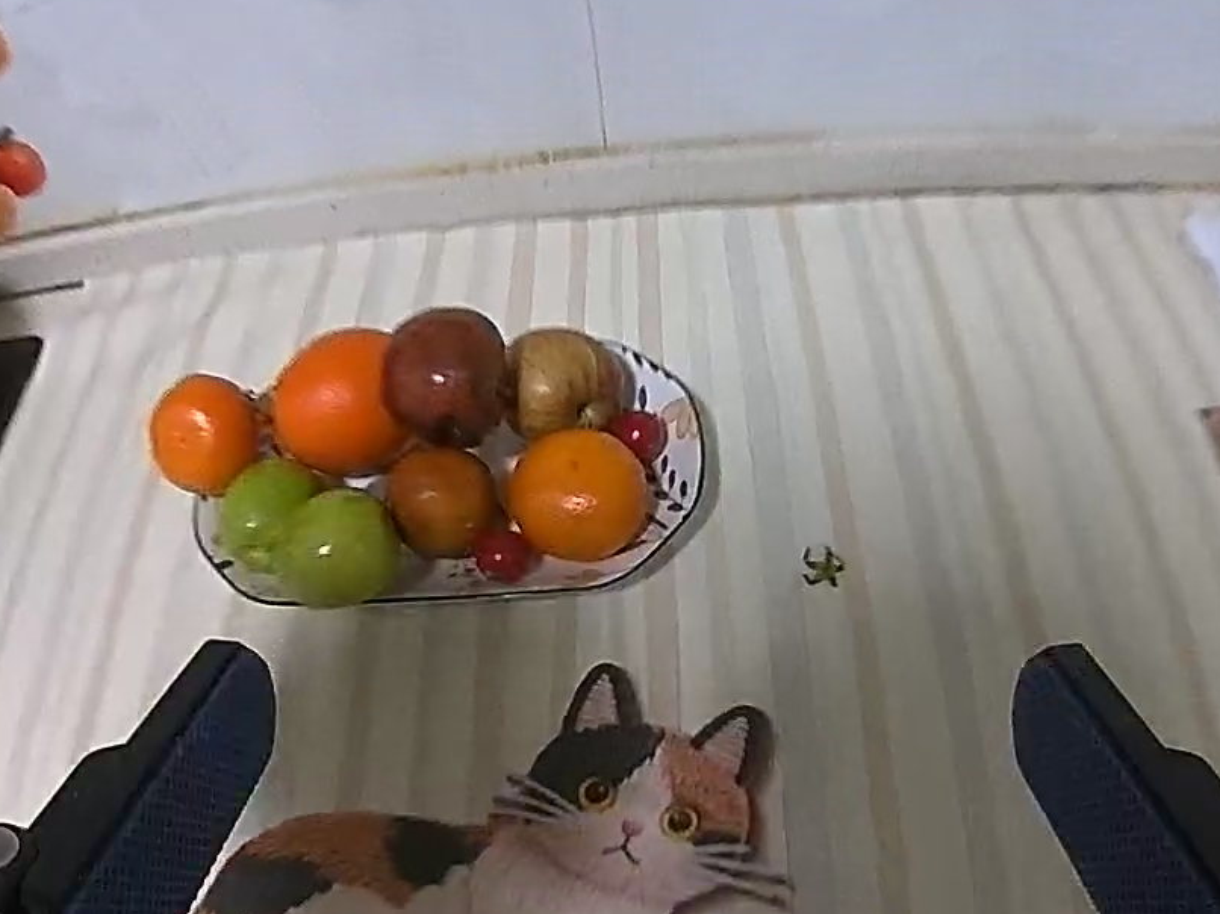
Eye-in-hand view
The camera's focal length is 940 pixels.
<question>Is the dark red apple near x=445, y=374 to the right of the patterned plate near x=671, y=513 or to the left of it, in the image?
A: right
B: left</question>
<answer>B</answer>
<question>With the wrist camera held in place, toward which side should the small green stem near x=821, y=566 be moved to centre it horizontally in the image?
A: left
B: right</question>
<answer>A</answer>
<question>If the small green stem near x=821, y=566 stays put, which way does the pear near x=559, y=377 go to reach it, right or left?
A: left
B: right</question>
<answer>B</answer>
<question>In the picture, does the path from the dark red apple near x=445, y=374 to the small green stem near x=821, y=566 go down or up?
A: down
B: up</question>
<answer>A</answer>
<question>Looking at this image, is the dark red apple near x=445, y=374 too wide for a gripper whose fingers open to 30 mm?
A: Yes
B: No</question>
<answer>A</answer>
